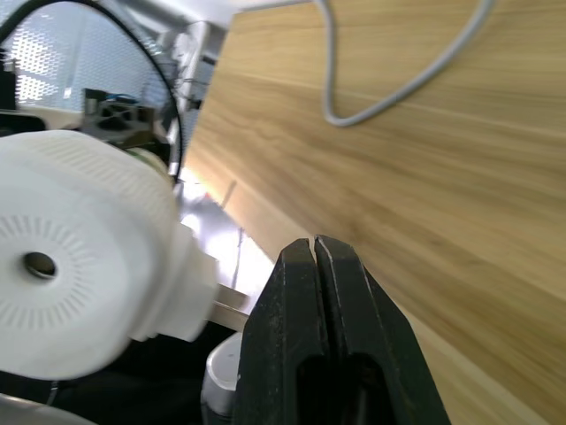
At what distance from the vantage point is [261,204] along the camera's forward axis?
43.2 cm

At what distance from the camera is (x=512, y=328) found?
0.194m

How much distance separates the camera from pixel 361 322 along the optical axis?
2.44 inches

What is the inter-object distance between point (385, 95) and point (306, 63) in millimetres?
149

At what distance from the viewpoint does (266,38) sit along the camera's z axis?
512mm

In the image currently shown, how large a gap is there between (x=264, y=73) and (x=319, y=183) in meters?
0.232

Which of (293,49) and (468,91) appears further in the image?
(293,49)

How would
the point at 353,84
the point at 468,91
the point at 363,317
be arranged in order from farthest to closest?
the point at 353,84 → the point at 468,91 → the point at 363,317

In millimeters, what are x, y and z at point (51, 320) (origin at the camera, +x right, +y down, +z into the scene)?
(-62, 28, 92)

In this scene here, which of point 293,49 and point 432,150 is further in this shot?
point 293,49

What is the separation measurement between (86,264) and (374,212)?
0.235m

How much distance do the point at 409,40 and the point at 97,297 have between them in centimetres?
30.1

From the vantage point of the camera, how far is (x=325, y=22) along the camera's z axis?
397mm

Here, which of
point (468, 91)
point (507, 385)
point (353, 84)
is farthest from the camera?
point (353, 84)

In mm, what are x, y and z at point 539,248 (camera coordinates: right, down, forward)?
(141, 19, 191)

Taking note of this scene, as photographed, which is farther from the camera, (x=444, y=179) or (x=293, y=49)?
(x=293, y=49)

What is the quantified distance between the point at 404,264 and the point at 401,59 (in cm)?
17.2

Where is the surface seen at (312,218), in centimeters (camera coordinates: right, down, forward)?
(2.9, 0.5, 34.9)

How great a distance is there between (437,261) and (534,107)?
0.110 metres

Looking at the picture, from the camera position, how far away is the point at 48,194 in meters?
0.082

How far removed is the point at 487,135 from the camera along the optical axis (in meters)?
0.223

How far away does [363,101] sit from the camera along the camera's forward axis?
32.1 centimetres

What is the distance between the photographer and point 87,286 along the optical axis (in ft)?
0.296
